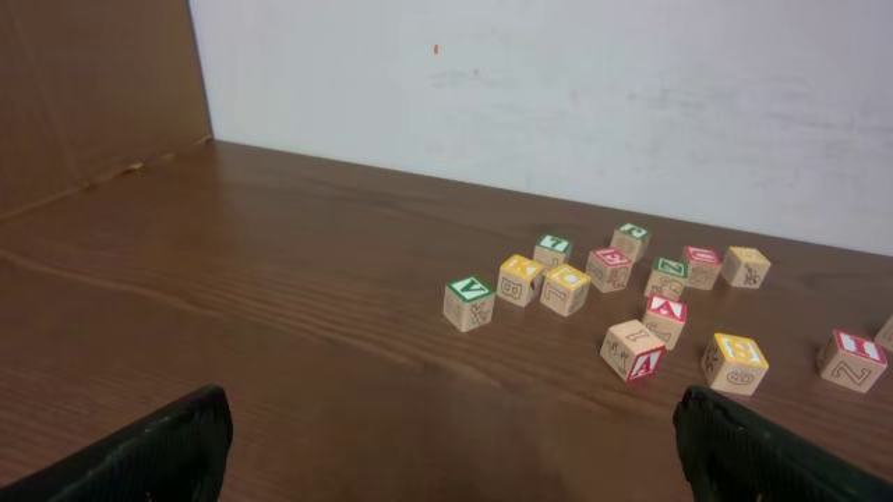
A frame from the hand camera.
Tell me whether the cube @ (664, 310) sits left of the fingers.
No.
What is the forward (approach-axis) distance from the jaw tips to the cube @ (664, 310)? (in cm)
~23.2 cm.
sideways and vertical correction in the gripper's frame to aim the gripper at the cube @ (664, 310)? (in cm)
Right: 17.1 cm, down: 12.8 cm.
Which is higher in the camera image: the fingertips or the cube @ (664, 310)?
The cube @ (664, 310).
